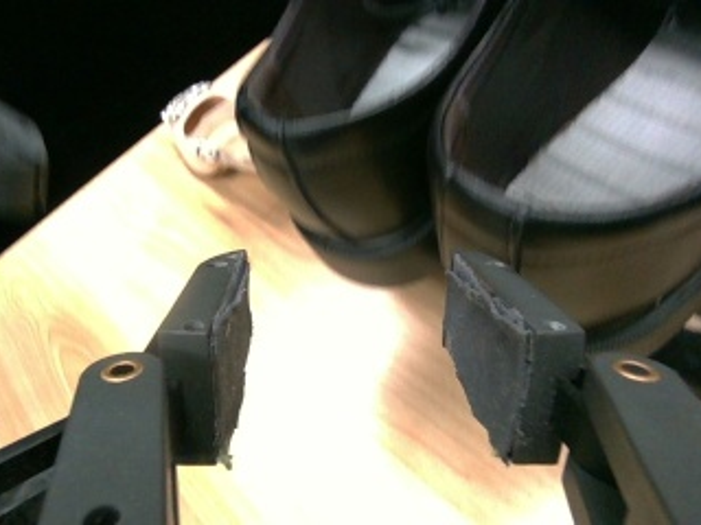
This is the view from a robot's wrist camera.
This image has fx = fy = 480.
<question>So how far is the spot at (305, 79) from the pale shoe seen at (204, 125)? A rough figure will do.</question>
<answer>about 302 millimetres</answer>
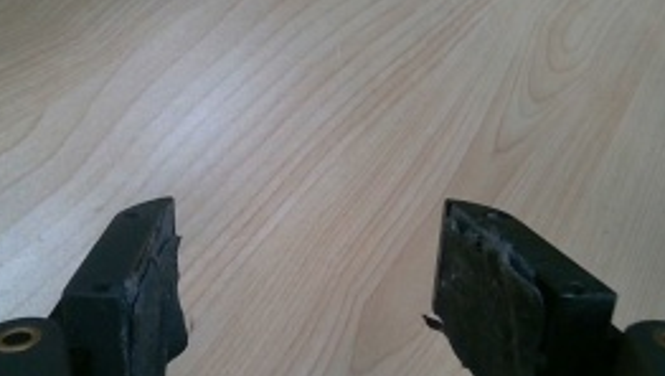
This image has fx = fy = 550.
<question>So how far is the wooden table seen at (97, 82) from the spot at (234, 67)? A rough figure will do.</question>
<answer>about 52 millimetres</answer>
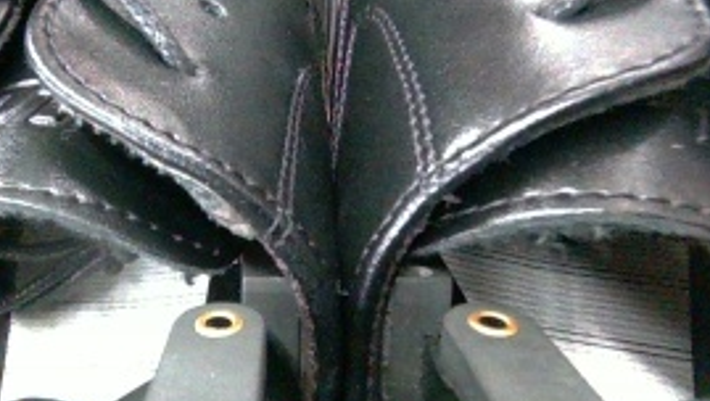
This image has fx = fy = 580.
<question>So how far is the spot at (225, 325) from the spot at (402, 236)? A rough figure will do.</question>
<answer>about 27 millimetres</answer>
